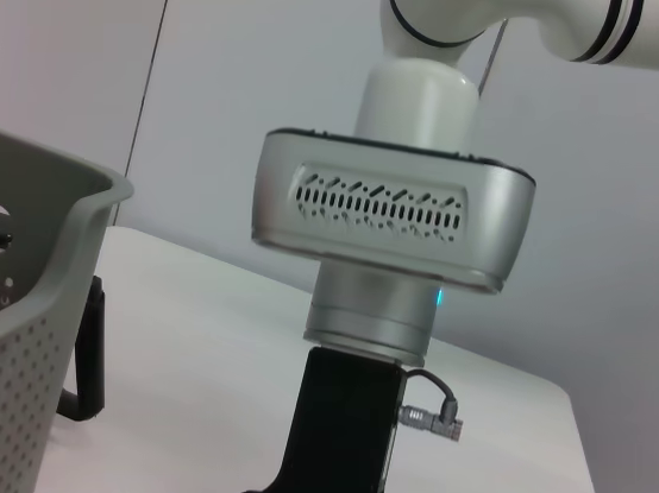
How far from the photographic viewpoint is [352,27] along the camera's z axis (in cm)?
81.9

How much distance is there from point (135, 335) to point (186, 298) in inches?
4.54

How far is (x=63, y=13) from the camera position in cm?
75.0

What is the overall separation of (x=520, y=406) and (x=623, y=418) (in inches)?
8.08

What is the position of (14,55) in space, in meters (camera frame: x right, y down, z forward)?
(-0.330, -0.202, 0.764)

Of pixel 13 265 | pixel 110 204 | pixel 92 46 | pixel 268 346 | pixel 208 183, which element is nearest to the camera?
pixel 110 204

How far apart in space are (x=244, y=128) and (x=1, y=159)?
1.668ft

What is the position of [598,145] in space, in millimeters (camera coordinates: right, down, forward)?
(294, -111, 798)

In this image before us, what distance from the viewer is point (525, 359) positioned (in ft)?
2.815

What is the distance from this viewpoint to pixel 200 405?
1.781 feet

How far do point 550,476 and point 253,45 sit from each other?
0.555 m

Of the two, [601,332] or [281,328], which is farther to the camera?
[601,332]

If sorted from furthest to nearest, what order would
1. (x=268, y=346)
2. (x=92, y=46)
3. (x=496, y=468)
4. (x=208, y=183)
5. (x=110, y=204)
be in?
(x=208, y=183), (x=92, y=46), (x=268, y=346), (x=496, y=468), (x=110, y=204)

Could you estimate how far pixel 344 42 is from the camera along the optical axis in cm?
82.4

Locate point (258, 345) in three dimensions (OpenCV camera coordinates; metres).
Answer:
(-0.066, 0.092, 0.676)

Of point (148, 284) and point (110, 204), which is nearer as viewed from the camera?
point (110, 204)

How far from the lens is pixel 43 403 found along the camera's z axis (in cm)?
33.1

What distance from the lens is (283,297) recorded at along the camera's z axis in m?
0.821

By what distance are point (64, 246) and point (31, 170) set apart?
9.7 cm

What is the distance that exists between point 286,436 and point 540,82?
1.598 feet

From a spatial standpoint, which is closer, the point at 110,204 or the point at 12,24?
the point at 110,204

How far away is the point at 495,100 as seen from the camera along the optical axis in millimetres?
806

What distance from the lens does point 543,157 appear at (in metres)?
0.809
